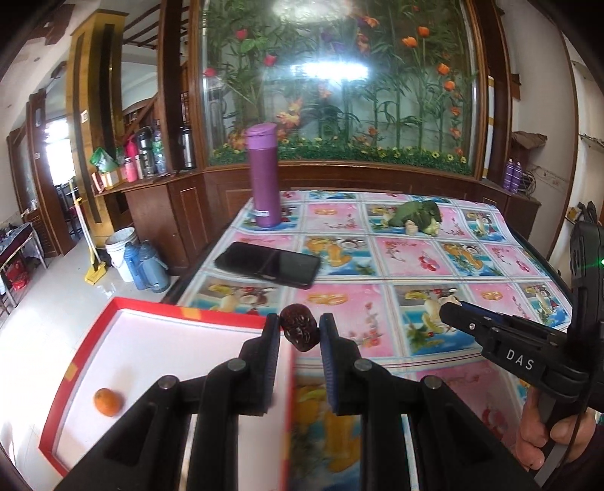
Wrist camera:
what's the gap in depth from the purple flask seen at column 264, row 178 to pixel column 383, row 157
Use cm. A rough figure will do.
75 centimetres
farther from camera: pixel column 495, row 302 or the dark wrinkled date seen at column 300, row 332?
Pixel column 495, row 302
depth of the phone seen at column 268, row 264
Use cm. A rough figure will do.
37 centimetres
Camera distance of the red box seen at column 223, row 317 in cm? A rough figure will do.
25 centimetres
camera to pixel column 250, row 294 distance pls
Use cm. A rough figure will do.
33 centimetres
